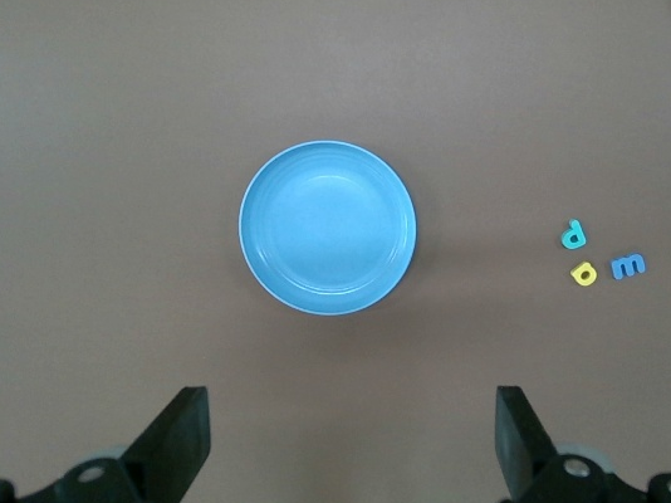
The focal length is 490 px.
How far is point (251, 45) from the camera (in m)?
0.539
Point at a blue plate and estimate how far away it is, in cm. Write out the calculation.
Pixel: (329, 228)
Opposite edges: (239, 228), (416, 228)
Size in the image = 416 - 239 = 177 px
Real size ≈ 19.8 cm
Depth = focal length * real size / size in the image = 490 * 19.8 / 177 = 54.8 cm
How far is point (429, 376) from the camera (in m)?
0.591
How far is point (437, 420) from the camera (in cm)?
59.9
